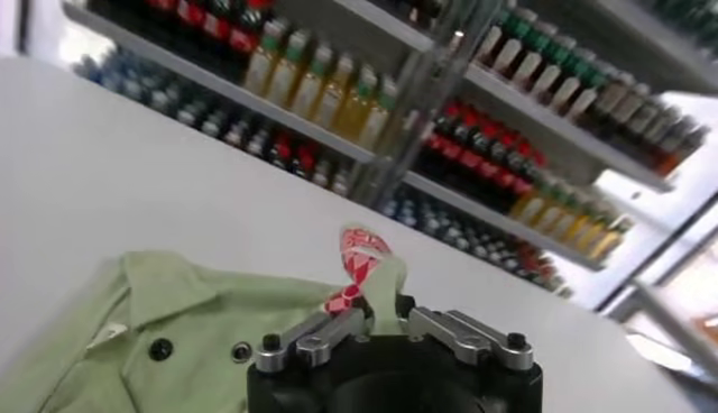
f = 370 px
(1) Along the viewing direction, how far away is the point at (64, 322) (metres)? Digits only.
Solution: 0.25
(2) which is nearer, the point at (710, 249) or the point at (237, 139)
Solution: point at (237, 139)
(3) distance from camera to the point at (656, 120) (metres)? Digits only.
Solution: 1.18
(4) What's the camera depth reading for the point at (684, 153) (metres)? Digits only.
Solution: 1.22
